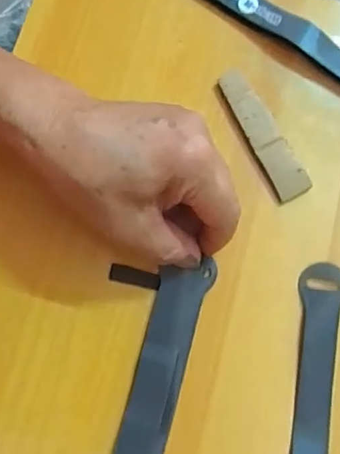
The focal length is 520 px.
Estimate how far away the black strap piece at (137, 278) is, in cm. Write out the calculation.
Edge pixels: (109, 271), (160, 282)
Physical size ~ 3.0 cm
Size in pixels = sqrt((160 - 109)**2 + (282 - 271)**2) = 52 px
Distance from the camera = focal length * physical size / size in pixels = 520 * 3.0 / 52 = 30.0 cm
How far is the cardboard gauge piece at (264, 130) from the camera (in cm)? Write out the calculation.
Edge pixels: (230, 72), (298, 196)
Physical size ~ 8.6 cm
Size in pixels = sqrt((298 - 230)**2 + (196 - 72)**2) = 141 px
Distance from the camera = focal length * physical size / size in pixels = 520 * 8.6 / 141 = 31.7 cm
